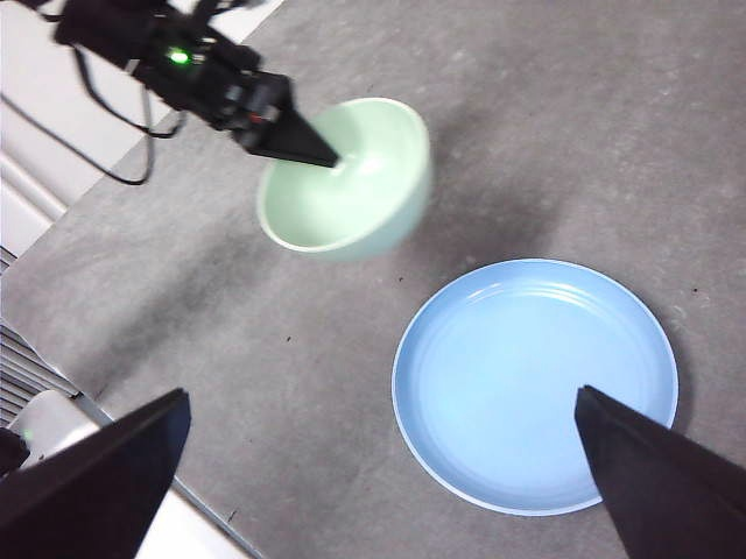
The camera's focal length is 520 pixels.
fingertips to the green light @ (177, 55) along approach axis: 0.281 m
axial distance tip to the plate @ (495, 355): 0.262 m
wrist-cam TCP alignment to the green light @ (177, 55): left 0.137 m / up 0.083 m
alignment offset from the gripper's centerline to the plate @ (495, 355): right 0.090 m / down 0.136 m
